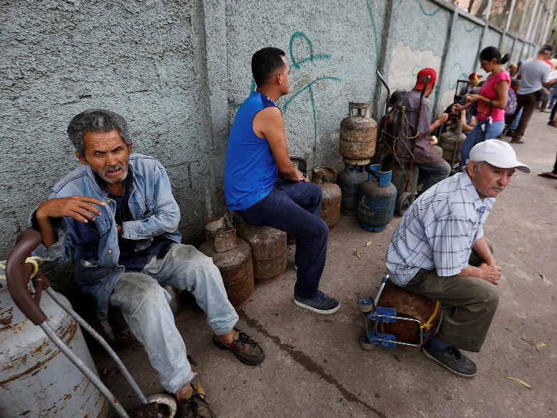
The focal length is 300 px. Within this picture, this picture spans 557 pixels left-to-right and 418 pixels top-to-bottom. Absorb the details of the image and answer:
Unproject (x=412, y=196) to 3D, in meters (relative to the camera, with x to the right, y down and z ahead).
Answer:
(2.15, -0.20, 4.78)

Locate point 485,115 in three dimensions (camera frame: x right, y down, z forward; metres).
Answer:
(3.51, -1.58, 5.02)

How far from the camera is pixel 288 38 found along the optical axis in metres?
3.71

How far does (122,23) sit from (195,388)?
2759mm

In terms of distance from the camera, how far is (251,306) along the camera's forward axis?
3003 millimetres

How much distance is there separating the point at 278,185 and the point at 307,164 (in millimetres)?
1796

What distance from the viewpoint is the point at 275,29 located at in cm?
353

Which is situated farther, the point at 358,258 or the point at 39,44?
the point at 358,258

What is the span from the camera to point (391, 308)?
7.59 ft

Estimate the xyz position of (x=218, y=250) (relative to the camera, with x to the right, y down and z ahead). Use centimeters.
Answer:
(-53, 37, 275)

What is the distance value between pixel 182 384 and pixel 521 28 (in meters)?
22.8

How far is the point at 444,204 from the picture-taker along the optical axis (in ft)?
6.62

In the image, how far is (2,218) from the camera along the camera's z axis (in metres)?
2.19

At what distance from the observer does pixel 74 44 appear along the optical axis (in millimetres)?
2228

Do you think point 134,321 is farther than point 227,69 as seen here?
No

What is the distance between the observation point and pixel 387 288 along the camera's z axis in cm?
244

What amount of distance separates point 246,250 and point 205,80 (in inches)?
65.9

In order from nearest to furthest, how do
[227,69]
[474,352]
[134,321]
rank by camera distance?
[134,321] < [474,352] < [227,69]

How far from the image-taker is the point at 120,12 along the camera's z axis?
7.78 ft

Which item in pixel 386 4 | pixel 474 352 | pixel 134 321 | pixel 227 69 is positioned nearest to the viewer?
pixel 134 321

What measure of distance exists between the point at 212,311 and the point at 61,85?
196 centimetres

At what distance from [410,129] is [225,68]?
8.93 feet

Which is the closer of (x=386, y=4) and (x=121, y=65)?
(x=121, y=65)
